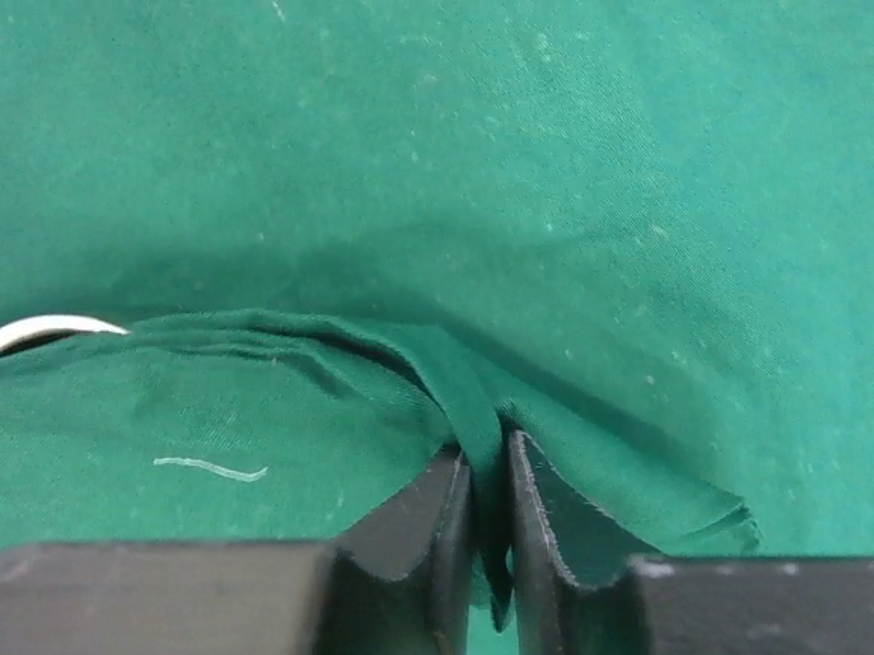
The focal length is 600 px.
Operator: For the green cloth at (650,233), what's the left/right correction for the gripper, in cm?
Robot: 5.2cm right
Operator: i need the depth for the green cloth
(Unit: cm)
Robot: 19.3cm
